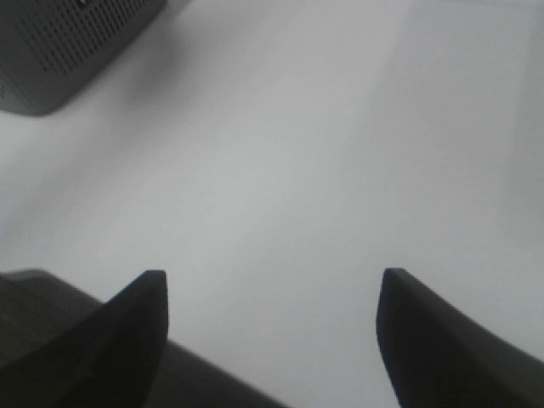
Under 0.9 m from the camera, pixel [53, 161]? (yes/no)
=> Yes
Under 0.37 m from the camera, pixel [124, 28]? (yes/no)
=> No
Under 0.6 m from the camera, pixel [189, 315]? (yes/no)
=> Yes
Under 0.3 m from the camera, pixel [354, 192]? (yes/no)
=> No
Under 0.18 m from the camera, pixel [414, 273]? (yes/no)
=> No
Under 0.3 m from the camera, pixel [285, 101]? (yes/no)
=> No
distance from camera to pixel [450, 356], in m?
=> 0.080 m
